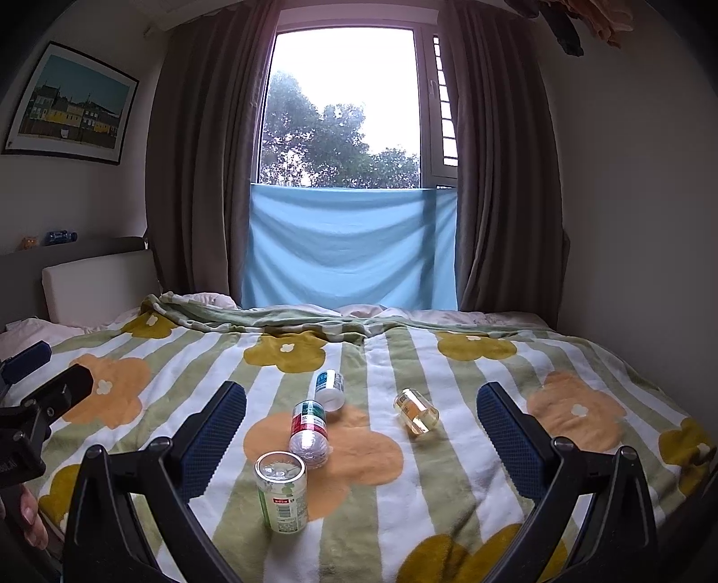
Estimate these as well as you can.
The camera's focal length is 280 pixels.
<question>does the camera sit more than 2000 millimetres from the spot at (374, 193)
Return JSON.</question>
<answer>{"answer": false}</answer>
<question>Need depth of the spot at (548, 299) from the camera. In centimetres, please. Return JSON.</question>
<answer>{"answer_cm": 114}</answer>
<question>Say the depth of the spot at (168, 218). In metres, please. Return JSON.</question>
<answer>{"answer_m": 1.05}</answer>
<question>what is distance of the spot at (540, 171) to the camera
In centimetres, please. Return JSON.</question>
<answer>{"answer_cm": 101}</answer>
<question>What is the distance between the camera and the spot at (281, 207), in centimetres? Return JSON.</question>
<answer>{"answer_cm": 125}</answer>
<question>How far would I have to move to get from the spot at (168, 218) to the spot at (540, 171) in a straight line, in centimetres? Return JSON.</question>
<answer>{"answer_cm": 181}</answer>
